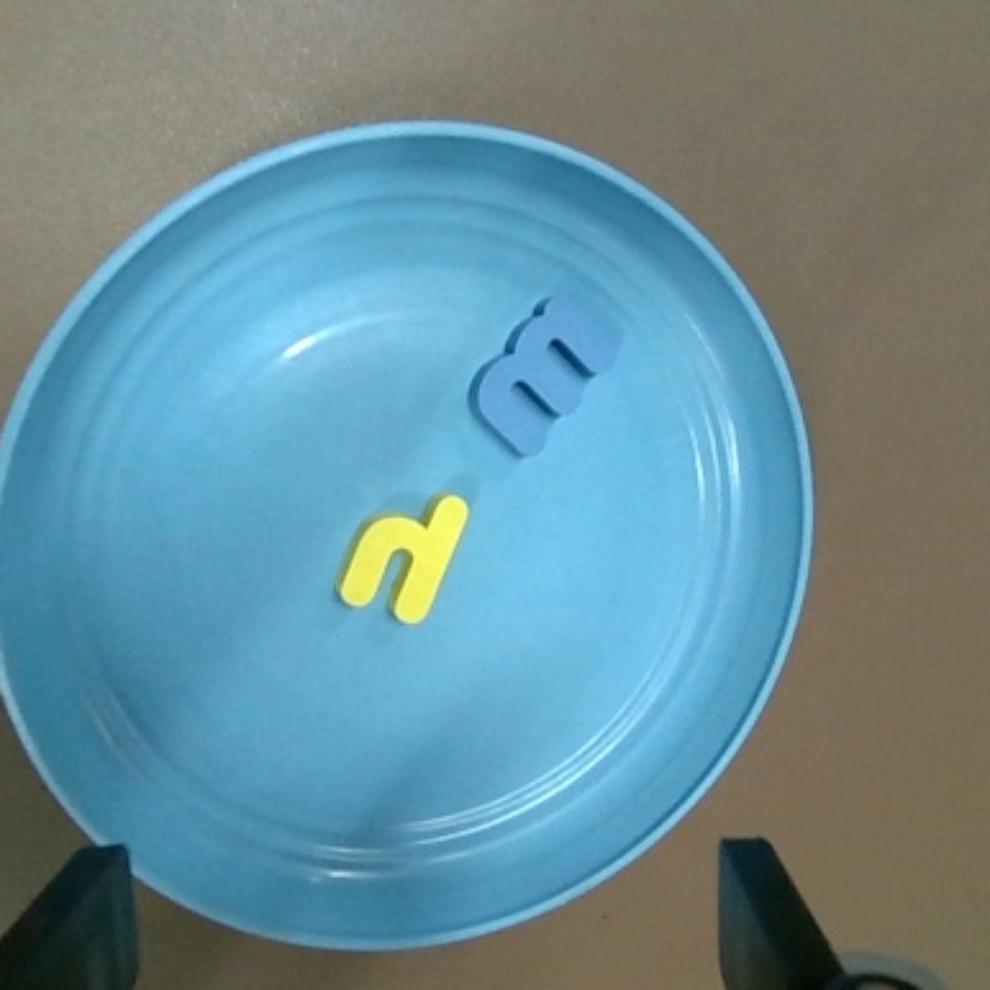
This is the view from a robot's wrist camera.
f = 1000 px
<question>Determine the physical width of the blue letter @ (539, 370). Reply in plain English.</question>
<answer>Measured across, the blue letter @ (539, 370) comes to 0.023 metres.</answer>
<question>Q: distance between the sky blue plate @ (55, 645) and the yellow letter @ (419, 552)? Reply in plain English.</question>
<answer>Taking depth into account, the sky blue plate @ (55, 645) and the yellow letter @ (419, 552) are 0.084 metres apart.</answer>
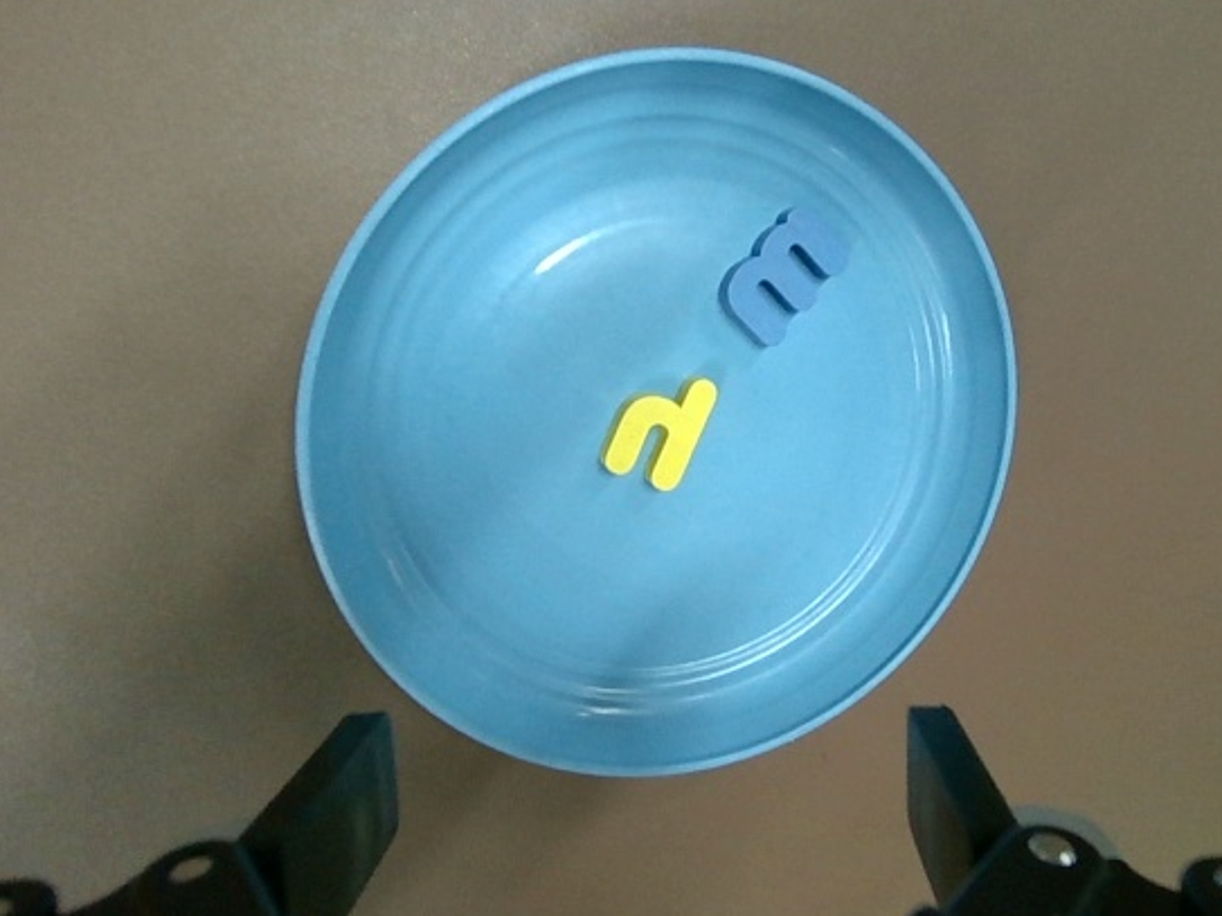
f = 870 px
<question>Determine the physical width of the blue plate @ (527, 536). Reply in plain English.</question>
<answer>Measured across, the blue plate @ (527, 536) comes to 0.193 metres.</answer>
